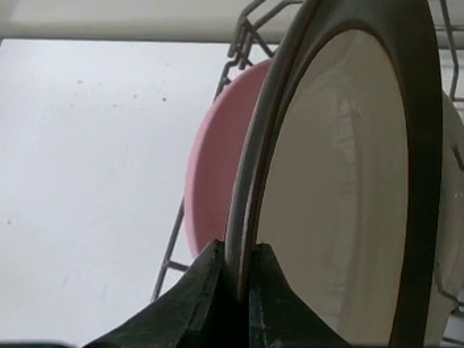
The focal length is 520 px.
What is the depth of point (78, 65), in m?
0.722
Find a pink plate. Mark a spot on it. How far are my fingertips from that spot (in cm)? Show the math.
Where the fingertips would meet: pixel (238, 254), depth ≈ 14.9 cm
Pink plate: pixel (216, 150), depth ≈ 31.9 cm
Ahead = object depth - fingertip depth = 31.9 - 14.9 = 17.0 cm
Right of the fingertips ≈ -2.0 cm
Down from the fingertips ≈ -4.1 cm
Straight-line distance = √(ahead² + right² + down²) = √(17.0² + (-2.0)² + (-4.1)²) = 17.6 cm
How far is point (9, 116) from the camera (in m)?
0.757
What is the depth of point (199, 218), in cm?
31.3
